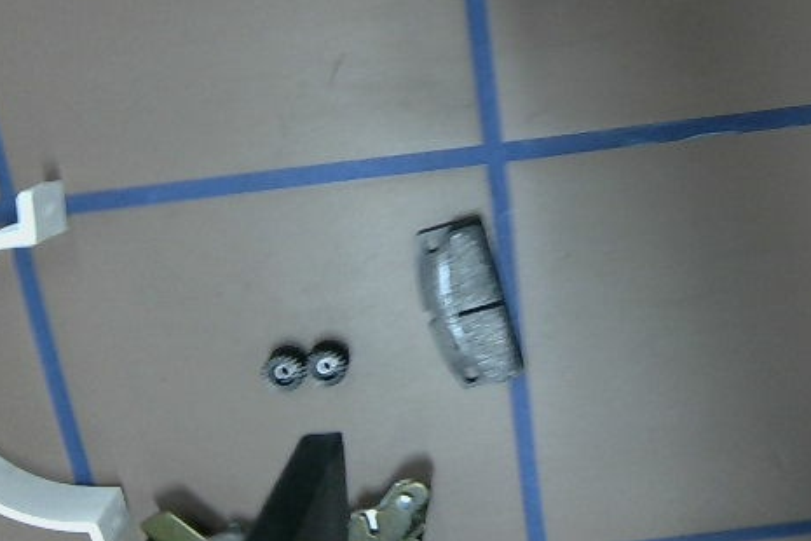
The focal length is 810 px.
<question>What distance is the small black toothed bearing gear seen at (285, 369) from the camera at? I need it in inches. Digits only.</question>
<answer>16.7</answer>
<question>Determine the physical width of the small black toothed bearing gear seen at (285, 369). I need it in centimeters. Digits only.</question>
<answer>2.2</answer>
